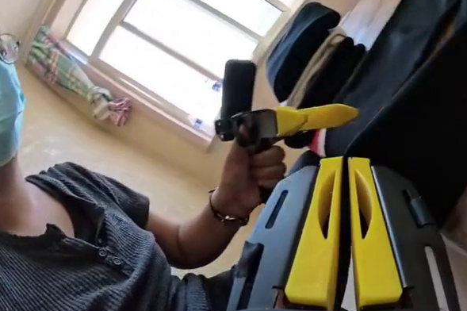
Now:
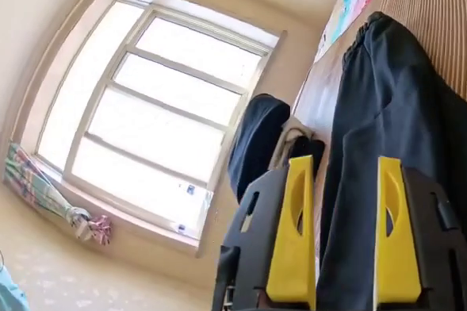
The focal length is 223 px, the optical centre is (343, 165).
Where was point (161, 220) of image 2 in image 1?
[179, 113]
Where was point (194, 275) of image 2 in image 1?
[201, 169]
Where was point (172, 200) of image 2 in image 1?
[194, 95]
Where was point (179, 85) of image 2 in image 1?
out of view
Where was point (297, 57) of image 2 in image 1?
out of view
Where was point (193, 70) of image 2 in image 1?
out of view
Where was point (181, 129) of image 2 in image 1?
[218, 31]
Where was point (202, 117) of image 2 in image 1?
[241, 23]
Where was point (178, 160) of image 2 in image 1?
[209, 59]
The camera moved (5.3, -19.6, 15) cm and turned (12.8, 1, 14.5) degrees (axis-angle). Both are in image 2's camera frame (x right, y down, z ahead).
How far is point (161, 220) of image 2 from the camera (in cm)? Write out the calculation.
Match in image 1: (179, 113)
Lens distortion: too large to triangulate
Depth: about 161.6 cm
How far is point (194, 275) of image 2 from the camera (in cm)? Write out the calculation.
Match in image 1: (201, 169)
Lens distortion: too large to triangulate
Depth: about 162.7 cm
